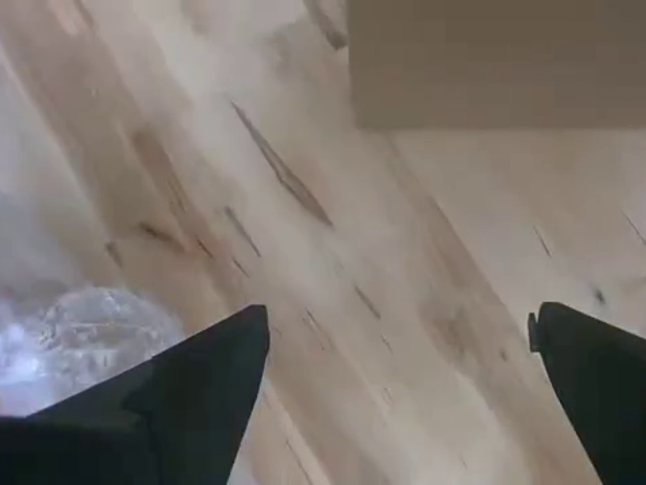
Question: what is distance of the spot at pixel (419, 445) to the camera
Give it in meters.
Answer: 0.23 m from the camera.

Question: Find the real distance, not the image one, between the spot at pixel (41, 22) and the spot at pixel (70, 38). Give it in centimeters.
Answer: About 2 cm.

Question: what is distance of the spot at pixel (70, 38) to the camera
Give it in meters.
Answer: I'd estimate 0.29 m.

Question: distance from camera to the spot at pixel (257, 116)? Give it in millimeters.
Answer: The depth is 266 mm.

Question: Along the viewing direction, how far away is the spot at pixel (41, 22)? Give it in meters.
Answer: Looks like 0.29 m.

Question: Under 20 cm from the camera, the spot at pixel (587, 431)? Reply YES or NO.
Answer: YES.

